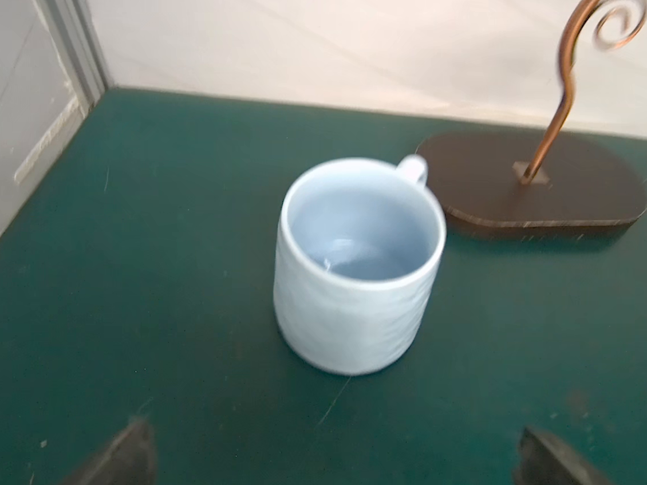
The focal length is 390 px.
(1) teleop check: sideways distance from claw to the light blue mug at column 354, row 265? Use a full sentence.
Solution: Measured sideways from the fingers, the position of the light blue mug at column 354, row 265 is 1.2 cm right.
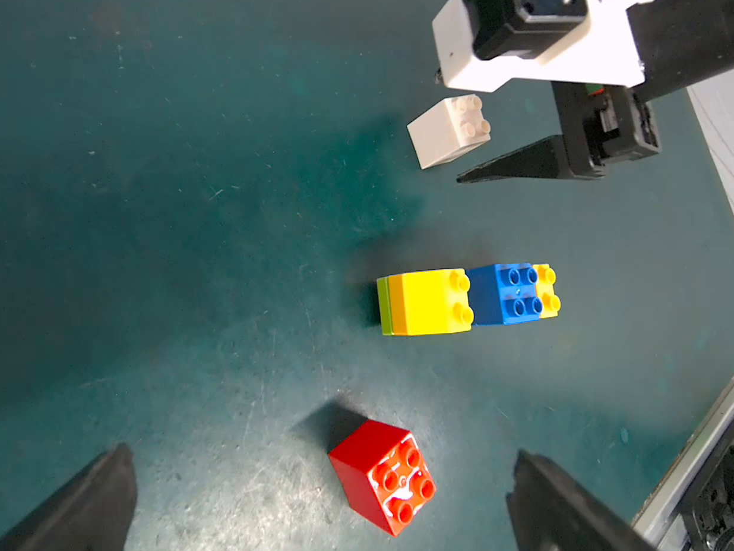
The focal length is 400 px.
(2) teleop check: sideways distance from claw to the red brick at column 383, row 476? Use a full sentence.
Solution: Measured sideways from the fingers, the position of the red brick at column 383, row 476 is 2.7 cm right.
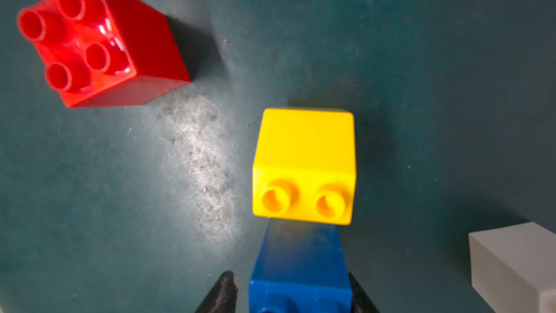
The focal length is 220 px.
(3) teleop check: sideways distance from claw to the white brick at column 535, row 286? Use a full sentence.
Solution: Measured sideways from the fingers, the position of the white brick at column 535, row 286 is 9.8 cm right.
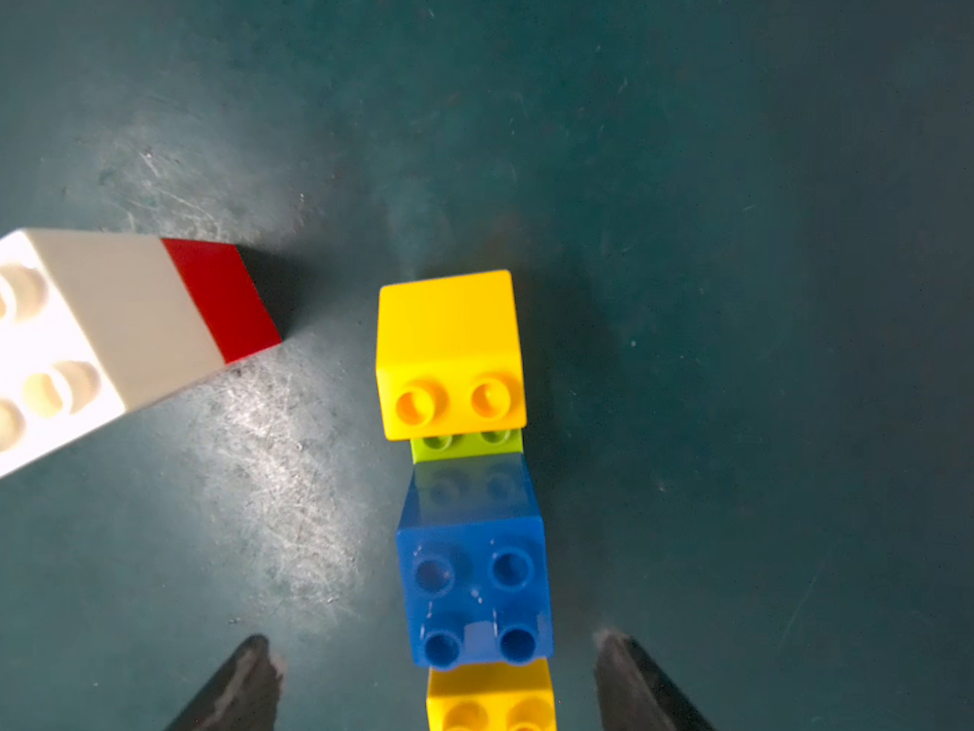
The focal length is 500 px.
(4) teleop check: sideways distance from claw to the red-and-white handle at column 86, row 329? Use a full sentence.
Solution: Measured sideways from the fingers, the position of the red-and-white handle at column 86, row 329 is 6.0 cm left.
